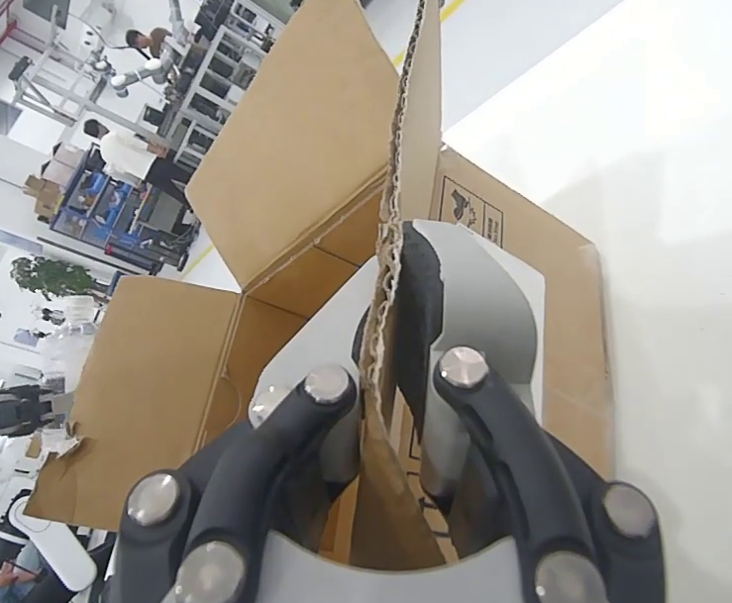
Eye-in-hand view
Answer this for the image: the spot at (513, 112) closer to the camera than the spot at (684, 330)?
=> no
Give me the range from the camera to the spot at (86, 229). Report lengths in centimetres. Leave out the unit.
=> 402.3
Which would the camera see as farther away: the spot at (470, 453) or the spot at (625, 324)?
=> spot at (625, 324)
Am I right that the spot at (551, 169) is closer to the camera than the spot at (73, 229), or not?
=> yes
